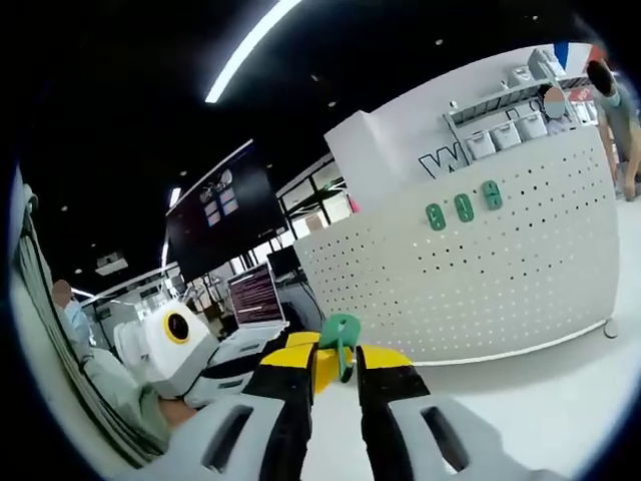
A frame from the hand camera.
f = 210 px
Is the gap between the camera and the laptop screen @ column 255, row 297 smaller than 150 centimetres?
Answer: Yep
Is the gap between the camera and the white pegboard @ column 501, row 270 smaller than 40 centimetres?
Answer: Yep
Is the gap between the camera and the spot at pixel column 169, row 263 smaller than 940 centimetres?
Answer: Yep
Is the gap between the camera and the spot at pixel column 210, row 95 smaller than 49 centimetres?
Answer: Nope
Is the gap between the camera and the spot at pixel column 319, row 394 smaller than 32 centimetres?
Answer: Nope
